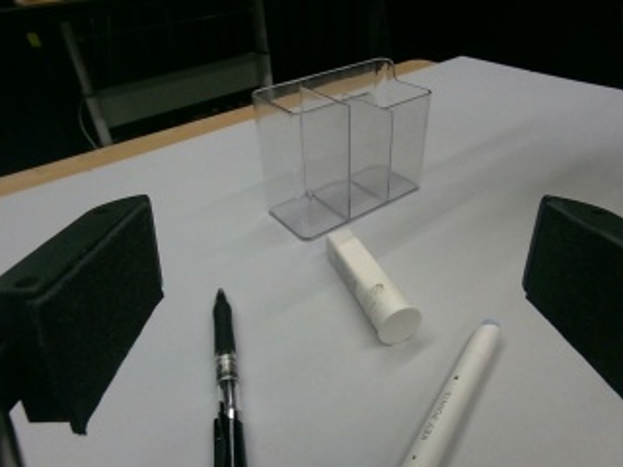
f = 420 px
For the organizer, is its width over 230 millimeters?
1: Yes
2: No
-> 2
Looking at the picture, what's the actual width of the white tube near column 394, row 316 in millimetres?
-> 23 millimeters
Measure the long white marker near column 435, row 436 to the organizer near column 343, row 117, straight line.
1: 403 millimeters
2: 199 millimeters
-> 2
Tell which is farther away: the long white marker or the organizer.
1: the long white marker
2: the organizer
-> 2
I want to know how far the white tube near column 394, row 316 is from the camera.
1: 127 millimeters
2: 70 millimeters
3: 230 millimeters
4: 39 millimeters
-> 3
